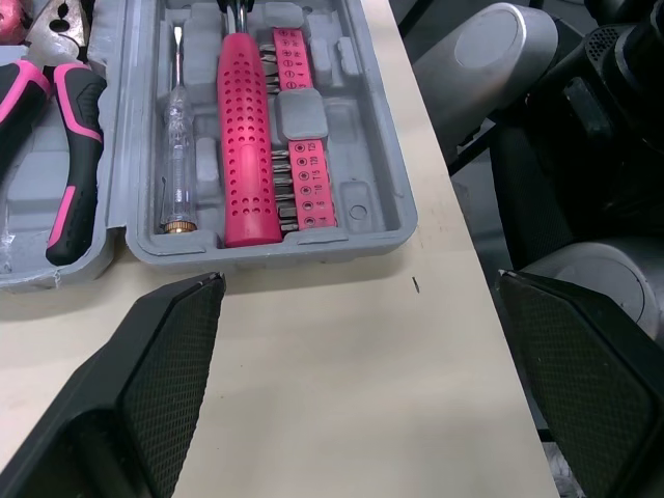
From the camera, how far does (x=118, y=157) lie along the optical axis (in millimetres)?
170

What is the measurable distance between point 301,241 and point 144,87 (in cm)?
10.4

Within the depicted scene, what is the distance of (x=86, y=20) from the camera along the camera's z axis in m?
0.206

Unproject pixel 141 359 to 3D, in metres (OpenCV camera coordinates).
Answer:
(-0.028, 0.017, 0.061)

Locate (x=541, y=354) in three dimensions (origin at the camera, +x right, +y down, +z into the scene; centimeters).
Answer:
(4.4, 2.2, 8.4)

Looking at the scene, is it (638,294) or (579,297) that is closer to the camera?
(579,297)

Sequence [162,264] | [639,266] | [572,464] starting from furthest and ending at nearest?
[639,266]
[162,264]
[572,464]

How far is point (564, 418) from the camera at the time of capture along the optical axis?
0.250ft

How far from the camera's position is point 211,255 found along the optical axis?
0.150 meters

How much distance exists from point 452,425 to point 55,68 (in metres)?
0.229

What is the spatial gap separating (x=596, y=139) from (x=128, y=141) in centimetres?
29.2

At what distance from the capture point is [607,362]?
0.064 meters

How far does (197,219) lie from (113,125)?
2.27 inches

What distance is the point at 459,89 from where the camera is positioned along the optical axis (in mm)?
365

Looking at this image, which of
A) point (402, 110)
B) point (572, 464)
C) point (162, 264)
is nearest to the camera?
point (572, 464)

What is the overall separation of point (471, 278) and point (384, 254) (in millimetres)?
39

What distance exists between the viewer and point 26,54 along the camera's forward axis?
193 mm

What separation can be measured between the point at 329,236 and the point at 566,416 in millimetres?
102

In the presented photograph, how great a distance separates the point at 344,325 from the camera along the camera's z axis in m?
0.162

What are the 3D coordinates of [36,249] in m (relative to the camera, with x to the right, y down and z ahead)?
(-0.115, 0.000, 0.158)

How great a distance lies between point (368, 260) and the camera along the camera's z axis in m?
0.175

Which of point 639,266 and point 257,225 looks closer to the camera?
point 257,225
